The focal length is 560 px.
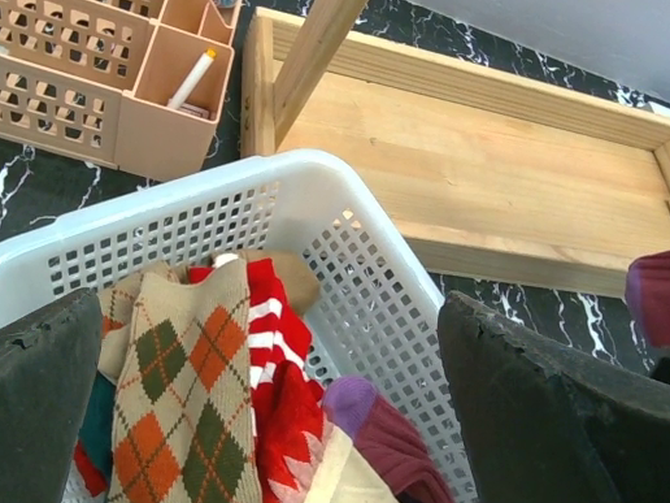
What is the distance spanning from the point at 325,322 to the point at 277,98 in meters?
0.187

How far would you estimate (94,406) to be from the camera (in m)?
0.299

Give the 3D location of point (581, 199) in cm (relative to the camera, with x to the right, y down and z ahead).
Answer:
(27.5, -5.9, 66.1)

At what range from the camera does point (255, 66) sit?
49.4cm

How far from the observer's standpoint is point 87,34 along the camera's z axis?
1.396ft

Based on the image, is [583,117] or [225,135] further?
[583,117]

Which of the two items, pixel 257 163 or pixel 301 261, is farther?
pixel 301 261

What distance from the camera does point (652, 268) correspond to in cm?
47.7

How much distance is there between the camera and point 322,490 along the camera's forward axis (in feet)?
0.939

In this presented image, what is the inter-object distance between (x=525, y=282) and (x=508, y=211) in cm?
8.2

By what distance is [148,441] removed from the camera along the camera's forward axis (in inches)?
10.26

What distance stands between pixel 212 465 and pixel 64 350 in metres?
0.161

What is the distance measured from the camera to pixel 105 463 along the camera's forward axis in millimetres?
284

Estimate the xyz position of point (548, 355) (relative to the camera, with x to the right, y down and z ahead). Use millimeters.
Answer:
(37, 18, 102)

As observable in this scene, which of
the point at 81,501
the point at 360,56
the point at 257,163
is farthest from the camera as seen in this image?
the point at 360,56

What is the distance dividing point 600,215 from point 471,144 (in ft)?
0.558

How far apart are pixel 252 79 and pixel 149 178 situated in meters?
0.128

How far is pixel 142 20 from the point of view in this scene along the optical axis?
1.361ft

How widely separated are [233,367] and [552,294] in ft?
1.306

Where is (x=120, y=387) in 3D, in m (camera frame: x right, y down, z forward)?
(-0.107, 0.068, 0.270)

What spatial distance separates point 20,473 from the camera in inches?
3.85

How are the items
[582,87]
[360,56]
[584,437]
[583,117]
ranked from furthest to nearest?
[582,87] > [583,117] > [360,56] > [584,437]

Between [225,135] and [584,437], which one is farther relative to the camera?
[225,135]
